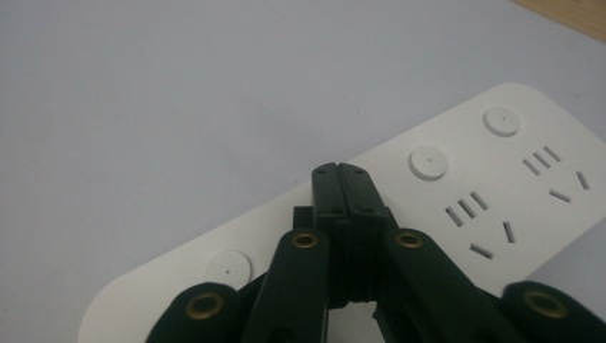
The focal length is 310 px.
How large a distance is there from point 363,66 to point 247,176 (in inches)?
3.96

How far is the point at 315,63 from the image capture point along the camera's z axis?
0.191 meters

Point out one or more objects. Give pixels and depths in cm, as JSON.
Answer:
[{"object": "slotted sockets", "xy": [478, 220], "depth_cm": 11.1}, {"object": "round buttons", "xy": [428, 163], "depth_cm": 12.0}]

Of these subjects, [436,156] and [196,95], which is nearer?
[436,156]

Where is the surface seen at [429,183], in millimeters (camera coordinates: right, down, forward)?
(48, 5, 117)

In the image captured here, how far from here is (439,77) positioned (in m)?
0.188

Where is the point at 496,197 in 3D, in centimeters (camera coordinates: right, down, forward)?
(7.3, 1.0, 11.6)

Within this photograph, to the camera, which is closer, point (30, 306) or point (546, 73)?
point (30, 306)

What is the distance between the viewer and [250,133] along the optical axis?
0.164 metres

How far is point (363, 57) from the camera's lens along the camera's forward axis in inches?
7.65

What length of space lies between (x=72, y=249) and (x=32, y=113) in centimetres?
8.6

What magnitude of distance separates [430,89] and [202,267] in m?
0.158

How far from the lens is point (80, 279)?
126 mm

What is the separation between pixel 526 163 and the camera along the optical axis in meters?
0.124

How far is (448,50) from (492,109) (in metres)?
0.083

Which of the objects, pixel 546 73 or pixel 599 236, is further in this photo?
pixel 546 73

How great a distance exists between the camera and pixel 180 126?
164 mm

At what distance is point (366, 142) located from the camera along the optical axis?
16.3 centimetres
